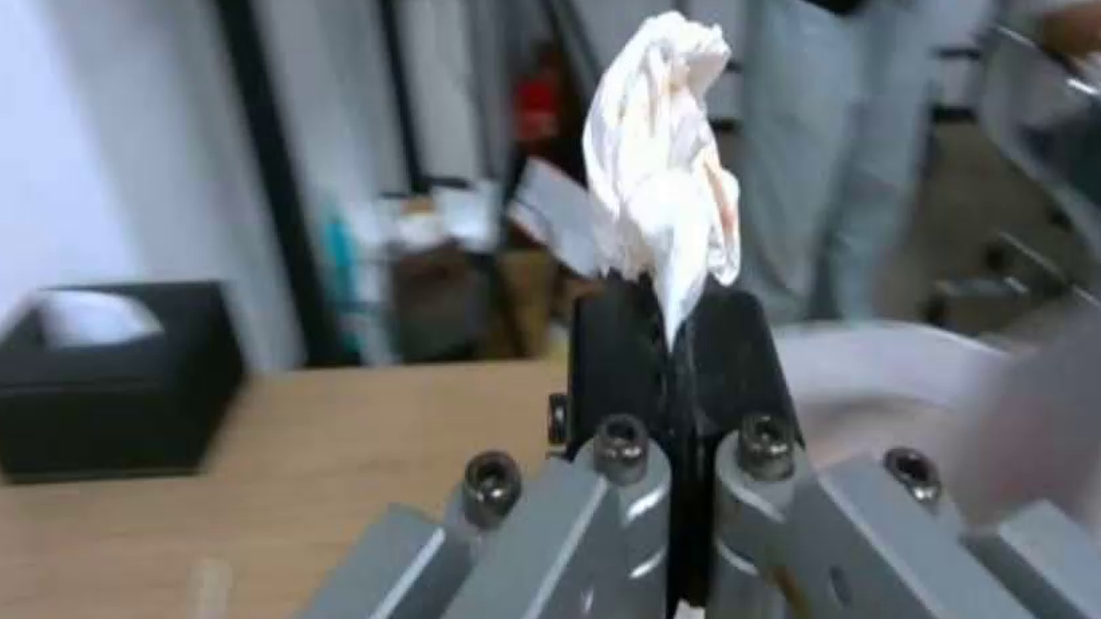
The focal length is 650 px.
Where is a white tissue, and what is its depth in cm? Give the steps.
Location: (78, 319)
Opposite edges: (41, 320), (152, 314)
Size in the image = sqrt((152 - 41)^2 + (320 - 314)^2) = 111 px
True size: about 10.5 cm
Depth = focal length * true size / size in the image = 650 * 10.5 / 111 = 61.5 cm
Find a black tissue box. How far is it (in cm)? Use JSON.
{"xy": [126, 409], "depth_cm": 57.6}
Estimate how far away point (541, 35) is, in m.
2.753
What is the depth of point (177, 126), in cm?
73.4
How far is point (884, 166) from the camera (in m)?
1.399
